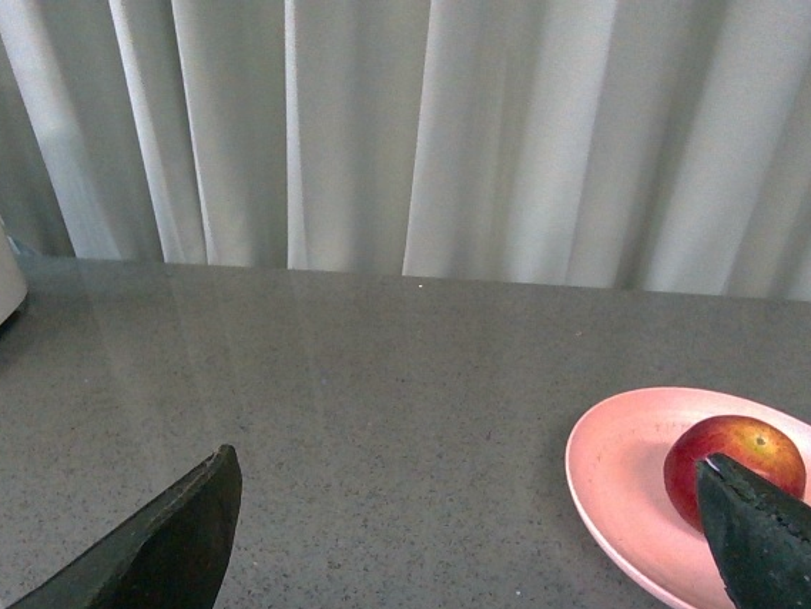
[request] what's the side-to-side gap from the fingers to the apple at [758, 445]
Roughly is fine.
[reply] 21 centimeters to the right
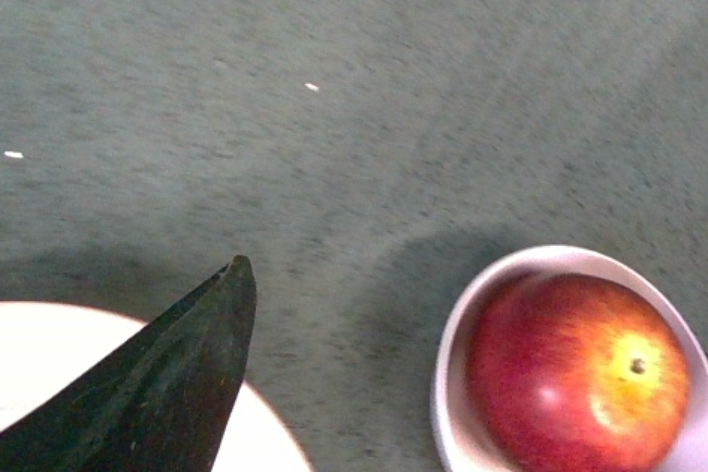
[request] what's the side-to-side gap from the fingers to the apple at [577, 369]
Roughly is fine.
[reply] 4 centimeters to the right
